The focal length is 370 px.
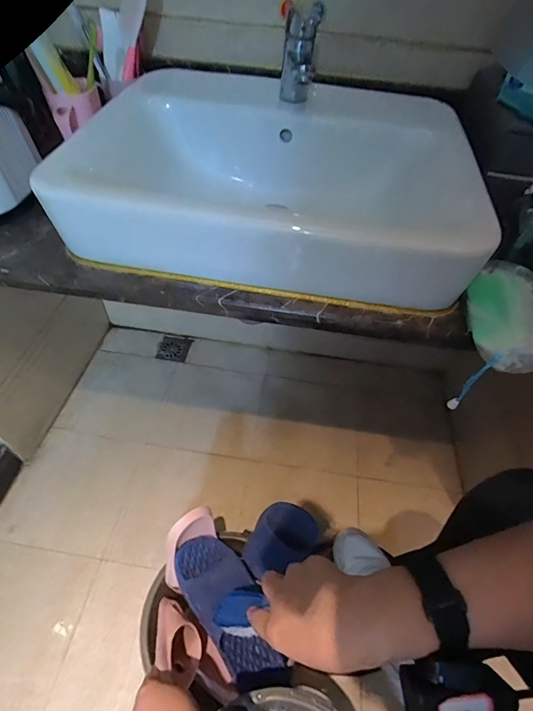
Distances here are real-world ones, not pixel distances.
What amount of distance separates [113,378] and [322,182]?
895mm

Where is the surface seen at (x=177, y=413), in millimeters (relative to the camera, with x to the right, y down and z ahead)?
(-264, 171, 1105)

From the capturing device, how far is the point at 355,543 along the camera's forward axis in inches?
27.52

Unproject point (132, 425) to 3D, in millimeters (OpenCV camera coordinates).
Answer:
(-389, 203, 1080)

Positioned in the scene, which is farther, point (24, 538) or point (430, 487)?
point (430, 487)

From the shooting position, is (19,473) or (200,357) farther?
(200,357)

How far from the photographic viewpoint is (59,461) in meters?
0.986

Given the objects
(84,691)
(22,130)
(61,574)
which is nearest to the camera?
(22,130)

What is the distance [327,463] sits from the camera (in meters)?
1.036

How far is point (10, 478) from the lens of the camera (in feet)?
3.042

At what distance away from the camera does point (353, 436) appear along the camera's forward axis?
1085 mm

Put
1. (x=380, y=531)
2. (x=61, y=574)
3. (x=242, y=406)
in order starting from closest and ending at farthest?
(x=61, y=574) → (x=380, y=531) → (x=242, y=406)

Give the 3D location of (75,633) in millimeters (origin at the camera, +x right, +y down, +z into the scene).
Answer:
(-394, 572, 766)

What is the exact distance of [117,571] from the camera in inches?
33.14

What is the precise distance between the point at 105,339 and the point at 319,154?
95.8 centimetres

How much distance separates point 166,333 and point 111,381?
24.5 centimetres

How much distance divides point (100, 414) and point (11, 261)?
0.695 metres

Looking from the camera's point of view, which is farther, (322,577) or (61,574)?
(61,574)

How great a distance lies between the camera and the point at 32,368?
95.3 centimetres

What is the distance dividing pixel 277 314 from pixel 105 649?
78.8cm

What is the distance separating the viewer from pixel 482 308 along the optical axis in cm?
42.9

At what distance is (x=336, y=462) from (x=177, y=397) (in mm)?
524

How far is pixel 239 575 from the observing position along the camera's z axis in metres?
0.622
